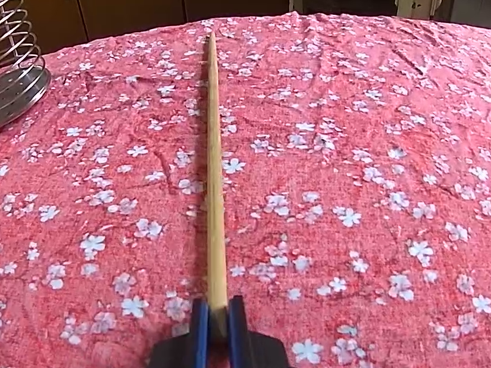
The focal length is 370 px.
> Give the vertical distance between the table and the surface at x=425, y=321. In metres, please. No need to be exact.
0.00
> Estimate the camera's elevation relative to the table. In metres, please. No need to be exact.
0.12
